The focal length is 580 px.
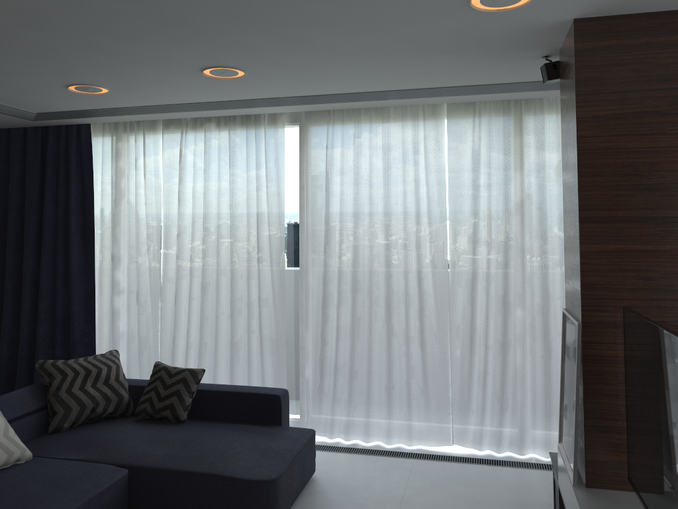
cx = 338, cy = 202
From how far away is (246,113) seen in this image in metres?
4.66

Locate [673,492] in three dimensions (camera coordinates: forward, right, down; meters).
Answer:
(1.82, 1.04, 0.90)

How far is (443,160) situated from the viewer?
4.39m

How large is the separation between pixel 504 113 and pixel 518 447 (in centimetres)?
239

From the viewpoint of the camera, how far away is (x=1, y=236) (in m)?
5.28

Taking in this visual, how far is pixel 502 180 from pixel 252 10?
246 cm

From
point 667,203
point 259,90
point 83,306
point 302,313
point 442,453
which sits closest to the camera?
point 667,203

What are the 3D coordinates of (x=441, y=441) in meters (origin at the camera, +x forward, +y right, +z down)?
(4.30, 0.76, 1.76)

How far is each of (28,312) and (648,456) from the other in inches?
193

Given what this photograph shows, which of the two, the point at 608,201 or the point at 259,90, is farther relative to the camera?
the point at 259,90

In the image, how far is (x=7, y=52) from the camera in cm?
305

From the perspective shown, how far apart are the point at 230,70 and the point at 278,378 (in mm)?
2523

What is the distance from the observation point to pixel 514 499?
3.50 meters

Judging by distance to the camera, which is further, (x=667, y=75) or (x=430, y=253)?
(x=430, y=253)

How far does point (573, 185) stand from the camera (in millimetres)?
2690

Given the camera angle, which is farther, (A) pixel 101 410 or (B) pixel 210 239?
(B) pixel 210 239

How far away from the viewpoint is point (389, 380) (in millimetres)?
4372

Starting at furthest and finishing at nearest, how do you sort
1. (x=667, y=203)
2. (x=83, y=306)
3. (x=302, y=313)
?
(x=83, y=306) → (x=302, y=313) → (x=667, y=203)

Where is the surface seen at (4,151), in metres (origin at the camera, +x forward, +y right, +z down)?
(5.30, -3.03, -0.46)

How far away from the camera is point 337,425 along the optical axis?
450 centimetres

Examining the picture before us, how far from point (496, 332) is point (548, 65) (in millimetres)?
2029

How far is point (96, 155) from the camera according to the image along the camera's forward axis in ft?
16.9

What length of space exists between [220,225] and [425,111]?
1.90m
